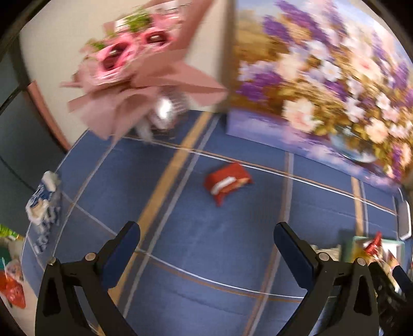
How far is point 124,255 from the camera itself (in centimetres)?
7.7

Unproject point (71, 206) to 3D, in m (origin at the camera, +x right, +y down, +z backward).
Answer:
(-0.327, 0.072, -0.278)

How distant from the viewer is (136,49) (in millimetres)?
152

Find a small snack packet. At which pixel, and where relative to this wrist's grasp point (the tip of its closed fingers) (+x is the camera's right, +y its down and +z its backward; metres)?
(228, 182), offset (0.039, -0.025, -0.139)

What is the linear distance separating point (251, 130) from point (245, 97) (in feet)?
0.252

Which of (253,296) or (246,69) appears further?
(246,69)

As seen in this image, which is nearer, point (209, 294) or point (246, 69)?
point (209, 294)

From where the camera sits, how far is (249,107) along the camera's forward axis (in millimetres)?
299

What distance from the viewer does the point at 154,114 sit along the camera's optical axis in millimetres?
244

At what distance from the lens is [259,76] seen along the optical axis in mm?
244

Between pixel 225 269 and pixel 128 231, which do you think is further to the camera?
pixel 225 269

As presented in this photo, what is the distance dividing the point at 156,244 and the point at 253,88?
0.338m

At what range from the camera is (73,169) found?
0.342m

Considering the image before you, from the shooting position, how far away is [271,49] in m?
0.196

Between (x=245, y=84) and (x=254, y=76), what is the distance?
0.027 metres

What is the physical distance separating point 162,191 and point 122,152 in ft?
0.564

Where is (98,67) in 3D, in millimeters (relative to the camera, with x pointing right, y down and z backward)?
(-162, -165, -154)

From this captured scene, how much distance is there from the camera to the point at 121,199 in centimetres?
28.8
